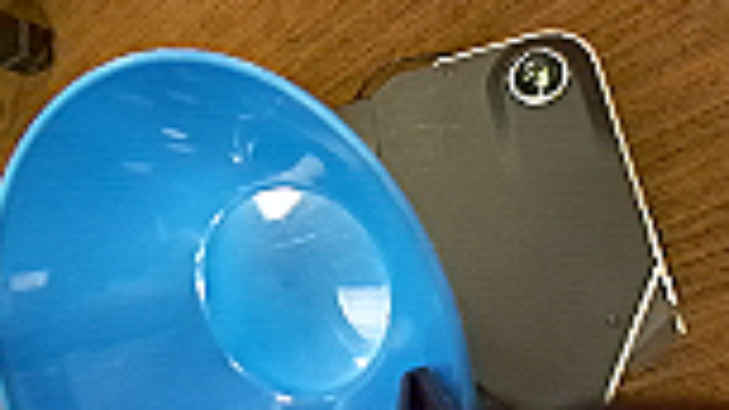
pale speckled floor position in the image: not in view
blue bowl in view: yep
